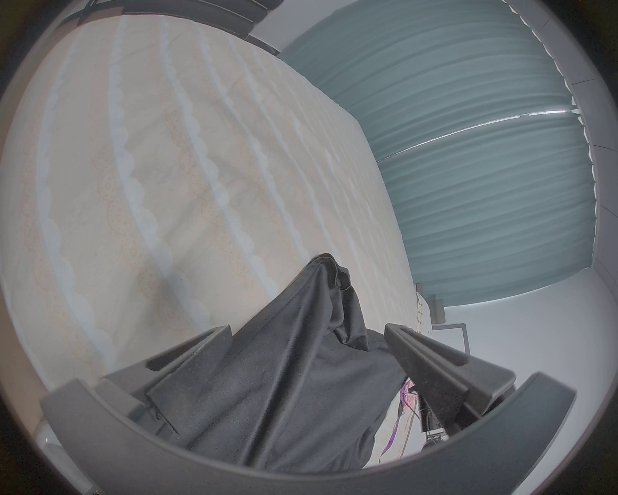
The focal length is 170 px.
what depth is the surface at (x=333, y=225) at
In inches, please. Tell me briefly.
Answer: From the lens, the surface at (x=333, y=225) is about 12.5 in away.
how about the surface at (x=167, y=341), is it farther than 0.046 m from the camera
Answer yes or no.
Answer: Yes
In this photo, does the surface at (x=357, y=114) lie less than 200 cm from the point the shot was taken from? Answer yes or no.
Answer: Yes
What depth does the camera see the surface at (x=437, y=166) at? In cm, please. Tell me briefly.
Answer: The camera is separated from the surface at (x=437, y=166) by 107.1 cm.
